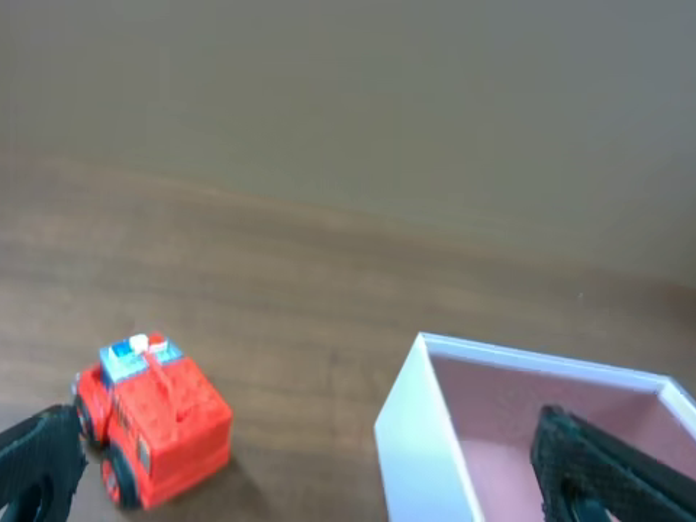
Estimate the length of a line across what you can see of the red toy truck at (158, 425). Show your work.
Physical span ≈ 8.0 cm
Edges: (122, 341), (185, 489)
Span in the image = √((185 − 122)² + (489 − 341)²) = 161 px
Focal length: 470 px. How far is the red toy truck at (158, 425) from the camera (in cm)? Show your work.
Depth = focal length × physical span ÷ span in the image = 470 × 8.0 ÷ 161 = 23.4 cm
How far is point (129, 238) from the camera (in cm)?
46.5
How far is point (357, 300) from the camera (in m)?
0.469
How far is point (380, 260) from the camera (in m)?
0.548
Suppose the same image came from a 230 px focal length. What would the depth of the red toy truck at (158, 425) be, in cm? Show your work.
Depth = focal length × physical span ÷ span in the image = 230 × 8.0 ÷ 161 = 11.4 cm
